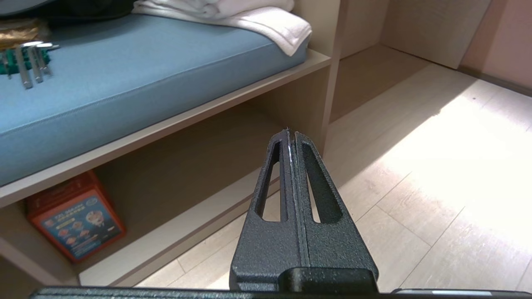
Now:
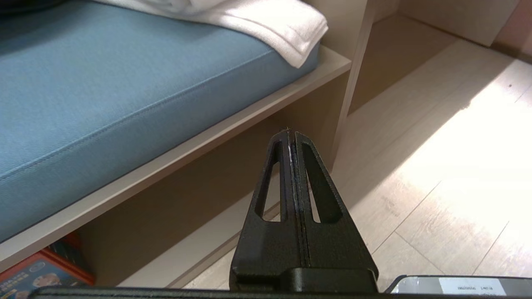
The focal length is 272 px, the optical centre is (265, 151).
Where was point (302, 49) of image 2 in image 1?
[293, 42]
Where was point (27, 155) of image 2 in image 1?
[118, 88]
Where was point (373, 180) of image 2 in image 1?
[358, 167]
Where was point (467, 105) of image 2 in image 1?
[437, 113]
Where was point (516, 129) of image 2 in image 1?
[478, 130]
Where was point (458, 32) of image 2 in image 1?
[430, 58]
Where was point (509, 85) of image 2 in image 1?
[473, 98]
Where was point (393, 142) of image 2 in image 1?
[374, 139]
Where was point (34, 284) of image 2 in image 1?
[86, 218]
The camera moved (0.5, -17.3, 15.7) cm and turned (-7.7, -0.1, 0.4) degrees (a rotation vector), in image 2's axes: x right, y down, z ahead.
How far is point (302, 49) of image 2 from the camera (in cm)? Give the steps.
Same point in image 1: (293, 42)
Lens distortion: small
Without the rotation = (293, 42) rotated by (7.7, 0.1, -0.4) degrees = (294, -3)
Shift in y = -3 - 49 = -52 px
Pixels from centre = -3 - 151 = -154 px
Depth = (focal length · move down - pixels from centre · move ahead) / shift = (272 · (-17.3) - (-154) · 15.7) / (-52) = (-4705.6 - (-2417.8)) / (-52) = -2287.8 / (-52) = 44.0 cm
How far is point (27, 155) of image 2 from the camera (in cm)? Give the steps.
Same point in image 1: (118, 88)
Lens distortion: small
Without the rotation = (118, 88) rotated by (7.7, 0.1, -0.4) degrees = (112, 49)
Shift in y = 49 - 155 = -106 px
Pixels from centre = 49 - 151 = -102 px
Depth = (focal length · move down - pixels from centre · move ahead) / shift = (272 · (-17.3) - (-102) · 15.7) / (-106) = (-4705.6 - (-1601.4)) / (-106) = -3104.2 / (-106) = 29.3 cm
